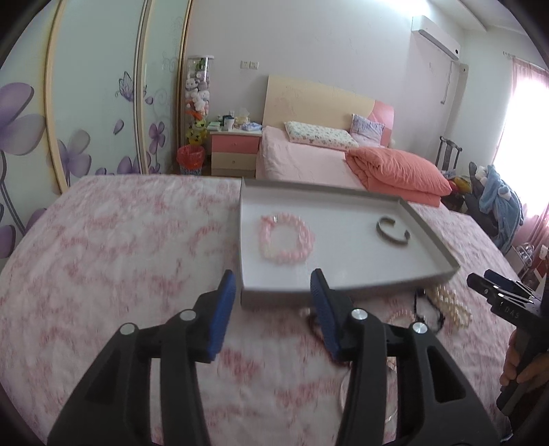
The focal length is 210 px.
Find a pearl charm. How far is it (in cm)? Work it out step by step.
Position in the image: (305, 239)
Endpoints: (259, 238), (314, 238)
Size in the image = 314 − 259 = 55 px
Physical size ≈ 7.4 cm
Depth = focal length × physical size / size in the image = 210 × 7.4 / 55 = 28.3 cm
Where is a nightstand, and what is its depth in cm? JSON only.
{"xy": [235, 149], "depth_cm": 183.1}
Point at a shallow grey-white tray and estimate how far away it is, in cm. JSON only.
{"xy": [357, 260], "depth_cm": 26.5}
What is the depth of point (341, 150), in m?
1.734
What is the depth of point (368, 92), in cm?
185.2
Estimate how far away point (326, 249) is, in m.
0.275
